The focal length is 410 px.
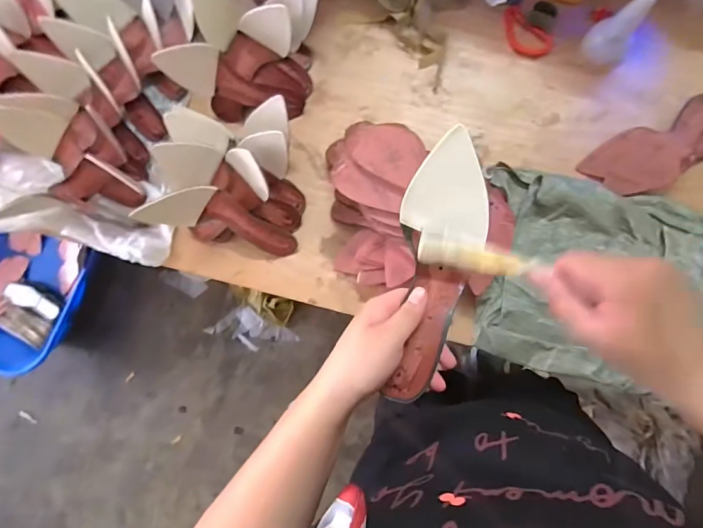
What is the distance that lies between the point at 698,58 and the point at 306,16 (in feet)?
2.061

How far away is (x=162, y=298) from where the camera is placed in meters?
1.407

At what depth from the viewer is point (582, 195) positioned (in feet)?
2.002

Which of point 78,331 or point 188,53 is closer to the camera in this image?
point 188,53

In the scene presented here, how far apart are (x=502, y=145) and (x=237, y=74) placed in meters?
0.438

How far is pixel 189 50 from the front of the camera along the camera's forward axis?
0.610 meters

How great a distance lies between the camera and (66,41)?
669 millimetres

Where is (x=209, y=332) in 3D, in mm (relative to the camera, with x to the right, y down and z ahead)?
(-465, 225, 1373)

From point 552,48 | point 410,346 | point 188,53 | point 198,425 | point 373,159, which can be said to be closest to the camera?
point 410,346

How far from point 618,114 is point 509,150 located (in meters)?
0.167

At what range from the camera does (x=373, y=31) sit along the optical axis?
0.711 meters

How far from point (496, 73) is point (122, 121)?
24.99 inches

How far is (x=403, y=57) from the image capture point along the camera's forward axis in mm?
704

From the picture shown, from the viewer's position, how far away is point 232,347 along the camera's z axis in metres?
1.374

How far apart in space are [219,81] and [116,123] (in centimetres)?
18.7

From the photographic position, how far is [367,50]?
0.710 meters

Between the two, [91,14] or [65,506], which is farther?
[65,506]

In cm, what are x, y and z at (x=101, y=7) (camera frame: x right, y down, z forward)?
(-43.0, -44.3, 71.9)

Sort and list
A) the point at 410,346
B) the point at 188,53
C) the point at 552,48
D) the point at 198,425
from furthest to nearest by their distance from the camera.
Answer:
the point at 198,425 → the point at 552,48 → the point at 188,53 → the point at 410,346

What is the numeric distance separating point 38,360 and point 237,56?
3.764ft

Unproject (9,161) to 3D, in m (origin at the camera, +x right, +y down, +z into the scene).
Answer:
(-0.617, -0.185, 0.762)

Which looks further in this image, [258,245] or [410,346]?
[258,245]

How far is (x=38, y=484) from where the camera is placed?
4.571 ft
